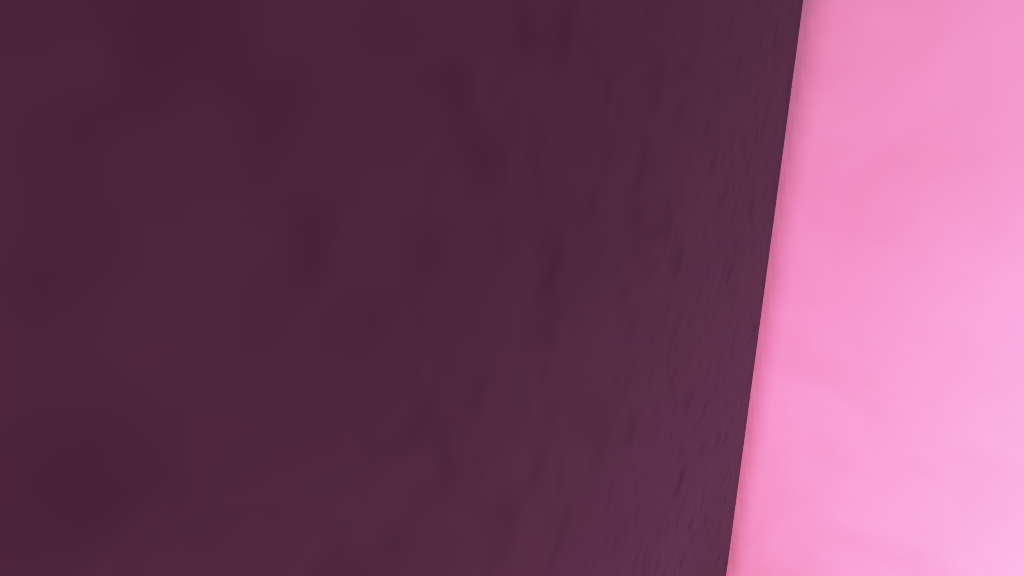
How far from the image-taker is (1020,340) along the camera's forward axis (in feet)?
3.809

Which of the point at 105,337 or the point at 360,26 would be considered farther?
the point at 360,26

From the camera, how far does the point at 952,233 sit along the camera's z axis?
1124 millimetres

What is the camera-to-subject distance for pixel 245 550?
0.235 m

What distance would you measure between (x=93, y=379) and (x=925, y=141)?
116.8cm

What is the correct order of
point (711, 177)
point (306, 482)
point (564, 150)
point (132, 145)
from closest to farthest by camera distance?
point (132, 145) < point (306, 482) < point (564, 150) < point (711, 177)

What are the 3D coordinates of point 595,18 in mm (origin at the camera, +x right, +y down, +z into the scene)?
(46, -147, 399)

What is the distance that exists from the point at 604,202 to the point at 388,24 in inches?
9.83

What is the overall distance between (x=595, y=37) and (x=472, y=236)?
0.154 m

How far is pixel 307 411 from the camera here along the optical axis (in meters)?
0.248

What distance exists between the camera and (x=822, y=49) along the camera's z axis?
42.24 inches

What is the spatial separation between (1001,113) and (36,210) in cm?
117.7

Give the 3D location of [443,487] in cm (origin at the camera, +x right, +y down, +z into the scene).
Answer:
(-3.3, 9.5, 34.9)

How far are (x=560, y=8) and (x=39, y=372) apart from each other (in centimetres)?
28.2

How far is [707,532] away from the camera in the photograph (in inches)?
50.97

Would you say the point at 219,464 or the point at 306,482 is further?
the point at 306,482

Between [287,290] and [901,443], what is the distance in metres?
1.418

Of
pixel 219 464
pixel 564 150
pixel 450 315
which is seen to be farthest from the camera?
pixel 564 150

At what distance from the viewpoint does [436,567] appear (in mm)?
360

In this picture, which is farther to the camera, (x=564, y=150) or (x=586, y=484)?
(x=586, y=484)

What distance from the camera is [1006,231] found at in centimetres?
108.6

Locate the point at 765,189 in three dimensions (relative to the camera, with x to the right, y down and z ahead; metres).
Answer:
(0.379, -0.147, 1.091)

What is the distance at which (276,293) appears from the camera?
22.4cm
